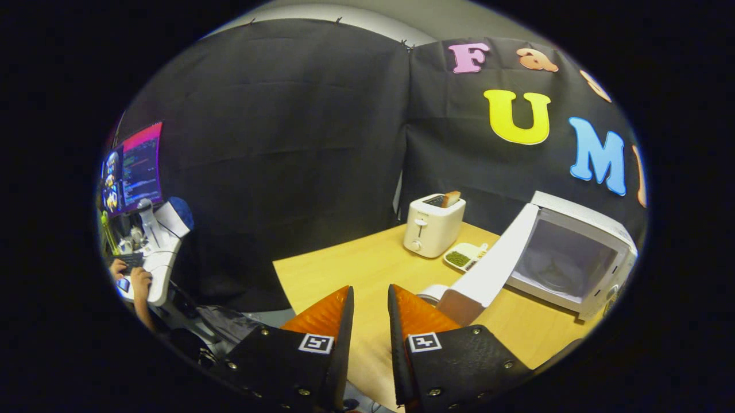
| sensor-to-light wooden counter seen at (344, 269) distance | 466 mm |
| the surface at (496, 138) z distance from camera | 635 mm |
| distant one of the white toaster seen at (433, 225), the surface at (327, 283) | the white toaster seen at (433, 225) |
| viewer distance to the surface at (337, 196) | 877 mm |
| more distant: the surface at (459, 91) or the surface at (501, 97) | the surface at (459, 91) |
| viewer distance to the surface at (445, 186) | 921 mm |
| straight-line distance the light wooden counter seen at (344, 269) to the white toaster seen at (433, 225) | 272 mm |
